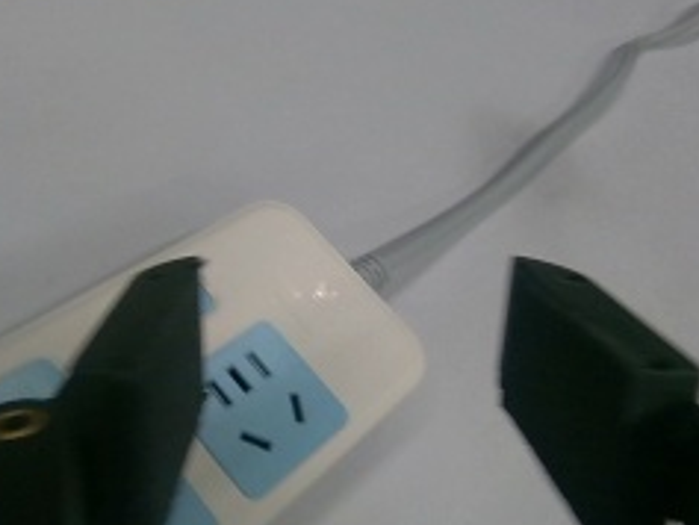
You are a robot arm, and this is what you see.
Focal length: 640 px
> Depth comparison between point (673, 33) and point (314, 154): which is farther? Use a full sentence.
Out of point (673, 33) and point (314, 154), the one further from the camera is point (673, 33).
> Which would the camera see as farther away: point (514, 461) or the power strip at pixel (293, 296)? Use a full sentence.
Of the two, point (514, 461) and the power strip at pixel (293, 296), the farther is point (514, 461).
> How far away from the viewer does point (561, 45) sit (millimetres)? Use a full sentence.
Point (561, 45) lies at roughly 351mm from the camera.
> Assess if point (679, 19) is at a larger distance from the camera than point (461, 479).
yes
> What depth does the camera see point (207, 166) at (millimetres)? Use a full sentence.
Seen from the camera, point (207, 166) lies at a depth of 226mm.
